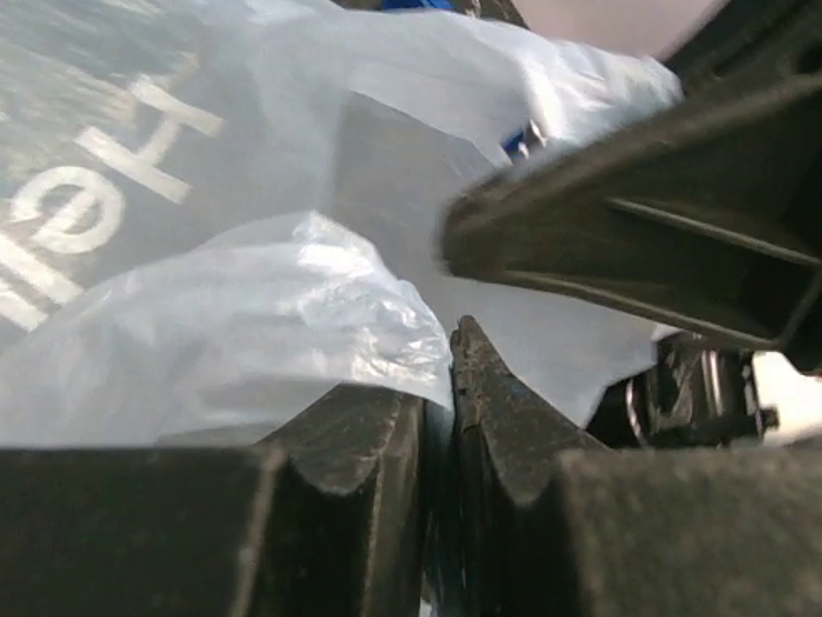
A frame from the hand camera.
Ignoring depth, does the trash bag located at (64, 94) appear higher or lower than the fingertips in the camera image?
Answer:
Higher.
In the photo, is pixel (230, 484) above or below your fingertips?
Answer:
Below.
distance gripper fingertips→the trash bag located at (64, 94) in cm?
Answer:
24.9 centimetres.
